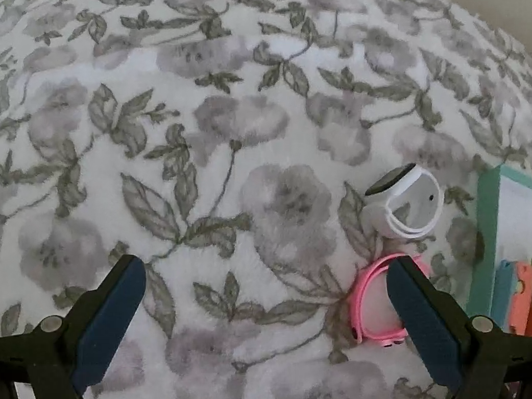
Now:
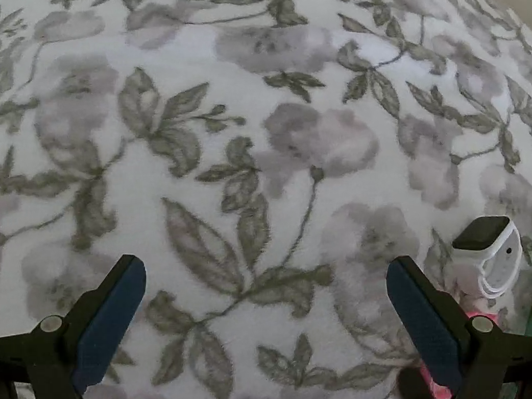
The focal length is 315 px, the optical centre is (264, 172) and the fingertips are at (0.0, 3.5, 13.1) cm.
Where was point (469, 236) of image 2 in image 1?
[379, 184]
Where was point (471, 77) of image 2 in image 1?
[381, 55]
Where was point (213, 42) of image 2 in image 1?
[155, 58]
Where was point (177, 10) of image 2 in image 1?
[130, 37]
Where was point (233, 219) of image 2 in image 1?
[170, 184]
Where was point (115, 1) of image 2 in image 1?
[84, 35]
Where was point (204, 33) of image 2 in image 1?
[149, 52]
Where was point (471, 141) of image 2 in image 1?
[383, 107]
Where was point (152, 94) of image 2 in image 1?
[112, 101]
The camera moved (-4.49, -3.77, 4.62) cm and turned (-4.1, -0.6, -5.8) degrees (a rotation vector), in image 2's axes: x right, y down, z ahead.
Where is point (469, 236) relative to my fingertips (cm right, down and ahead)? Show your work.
In image 1: (379, 184)
Lens distortion: too large to triangulate
Depth ~ 15.8 cm
Right of the camera ~ 12.5 cm
Down from the camera ~ 3.9 cm
From the fingertips = (right, down, depth) - fingertips = (12.5, 3.9, 15.8) - (0.0, 3.5, 13.1) = (12.5, 0.4, 2.7) cm
Would closing now pinch that exact spot? no
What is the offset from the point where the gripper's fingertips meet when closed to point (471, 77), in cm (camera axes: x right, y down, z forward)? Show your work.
In image 1: (381, 55)
Lens distortion: too large to triangulate
Depth ~ 20.1 cm
Right of the camera ~ 16.4 cm
Down from the camera ~ -7.5 cm
From the fingertips = (right, down, depth) - fingertips = (16.4, -7.5, 20.1) - (0.0, 3.5, 13.1) = (16.4, -11.0, 7.0) cm
Would closing now pinch that exact spot? no
